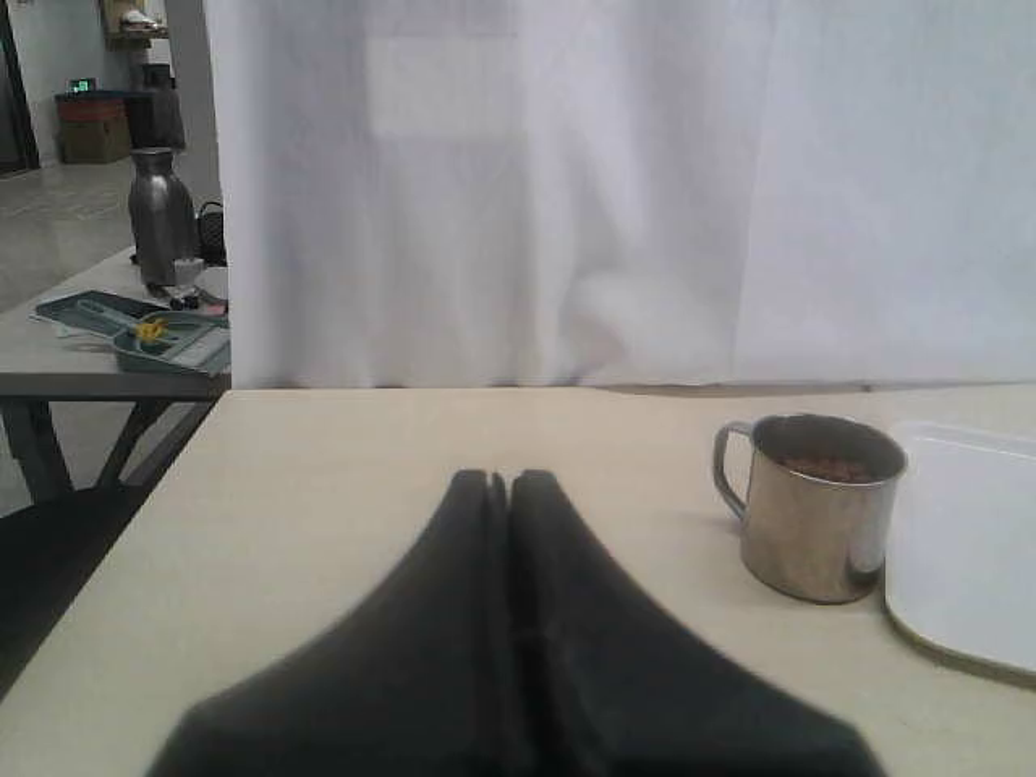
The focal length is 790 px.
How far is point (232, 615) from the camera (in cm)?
44.1
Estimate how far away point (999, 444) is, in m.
0.595
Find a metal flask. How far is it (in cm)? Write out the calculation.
Position in the image: (159, 198)
Endpoints: (152, 148), (171, 283)
Apparent span = √((171 - 152)² + (283 - 148)²) = 136 px
Actual span ≈ 17.6 cm
Distance from the camera = focal length · actual span / apparent span = 790 · 17.6 / 136 = 102.2 cm
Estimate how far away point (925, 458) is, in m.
0.586
